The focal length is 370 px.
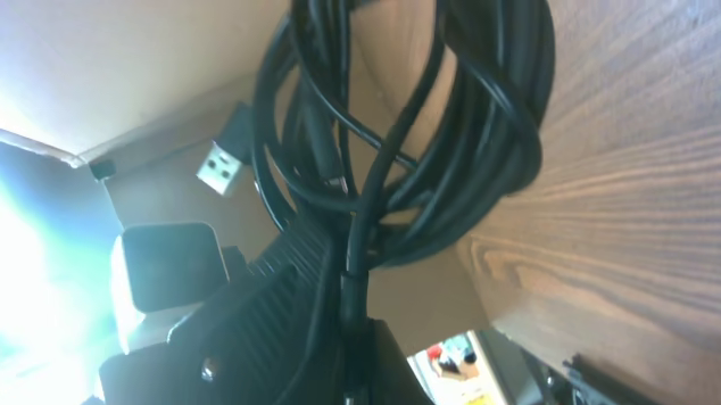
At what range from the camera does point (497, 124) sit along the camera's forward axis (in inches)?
3.02

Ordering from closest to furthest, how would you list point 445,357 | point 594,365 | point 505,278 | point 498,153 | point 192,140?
point 498,153 → point 594,365 → point 505,278 → point 192,140 → point 445,357

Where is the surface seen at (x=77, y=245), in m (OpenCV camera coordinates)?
(-1.808, 0.273, 2.323)

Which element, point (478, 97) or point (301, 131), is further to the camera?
point (301, 131)

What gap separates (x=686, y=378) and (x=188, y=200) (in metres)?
0.958

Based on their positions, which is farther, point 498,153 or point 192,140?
point 192,140

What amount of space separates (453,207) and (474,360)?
80.47 inches

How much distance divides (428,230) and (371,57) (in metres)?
0.816

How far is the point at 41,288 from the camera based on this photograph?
2305 mm

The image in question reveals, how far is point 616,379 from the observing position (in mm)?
389

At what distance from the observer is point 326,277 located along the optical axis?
0.094 m

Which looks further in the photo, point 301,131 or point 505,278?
point 505,278

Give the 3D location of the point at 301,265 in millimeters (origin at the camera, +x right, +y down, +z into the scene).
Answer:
(-16, 17, 98)

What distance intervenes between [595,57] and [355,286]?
23.6cm

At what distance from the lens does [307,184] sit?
0.103 meters

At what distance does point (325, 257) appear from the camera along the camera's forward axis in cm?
9.4

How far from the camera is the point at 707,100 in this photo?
0.180 metres

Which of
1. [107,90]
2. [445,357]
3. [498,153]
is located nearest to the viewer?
[498,153]

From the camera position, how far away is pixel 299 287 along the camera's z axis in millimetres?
98

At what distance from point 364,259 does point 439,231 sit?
0.065 feet

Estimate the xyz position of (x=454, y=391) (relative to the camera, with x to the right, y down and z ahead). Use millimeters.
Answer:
(507, 1022, 1984)

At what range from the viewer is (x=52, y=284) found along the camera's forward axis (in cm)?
232.3

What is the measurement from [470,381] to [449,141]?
2.149 metres
